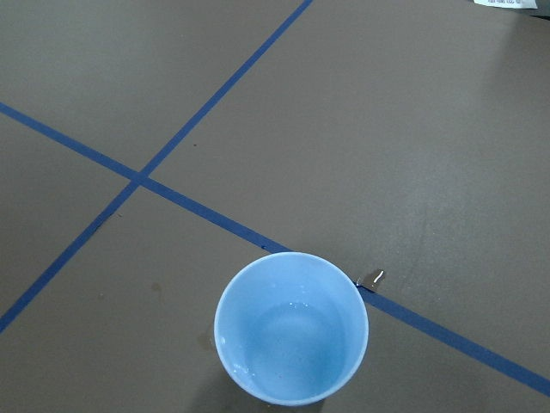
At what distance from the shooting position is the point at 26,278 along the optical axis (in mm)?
314

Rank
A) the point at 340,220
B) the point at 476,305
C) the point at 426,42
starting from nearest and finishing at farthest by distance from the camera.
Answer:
the point at 476,305 → the point at 340,220 → the point at 426,42

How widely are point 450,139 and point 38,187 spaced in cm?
38.1

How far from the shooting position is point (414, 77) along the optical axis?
1.345 feet

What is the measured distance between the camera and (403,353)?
0.27 m

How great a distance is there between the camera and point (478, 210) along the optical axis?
32.1 cm

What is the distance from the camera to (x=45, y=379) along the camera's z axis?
0.889 ft

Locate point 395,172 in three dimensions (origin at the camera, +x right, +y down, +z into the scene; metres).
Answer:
(0.105, -0.028, 0.347)

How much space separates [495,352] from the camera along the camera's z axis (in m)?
0.26

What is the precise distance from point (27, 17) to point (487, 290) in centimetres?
61.5

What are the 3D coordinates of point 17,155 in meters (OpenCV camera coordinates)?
(-0.251, -0.048, 0.386)

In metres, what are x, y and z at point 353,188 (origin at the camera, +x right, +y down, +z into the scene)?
(0.067, -0.015, 0.341)

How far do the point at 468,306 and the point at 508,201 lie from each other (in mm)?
102

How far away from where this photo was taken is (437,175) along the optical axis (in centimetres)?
34.2

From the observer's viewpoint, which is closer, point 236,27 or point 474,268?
point 474,268

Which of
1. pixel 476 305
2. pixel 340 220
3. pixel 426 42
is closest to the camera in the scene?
pixel 476 305

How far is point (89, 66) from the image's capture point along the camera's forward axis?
45.3 cm

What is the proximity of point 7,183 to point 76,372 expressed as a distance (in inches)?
7.84

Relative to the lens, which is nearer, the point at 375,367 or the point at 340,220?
the point at 375,367

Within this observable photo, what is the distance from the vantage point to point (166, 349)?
10.93 inches

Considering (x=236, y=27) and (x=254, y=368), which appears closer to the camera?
(x=254, y=368)

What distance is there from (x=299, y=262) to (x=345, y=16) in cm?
36.5

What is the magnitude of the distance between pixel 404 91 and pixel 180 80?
0.773 feet
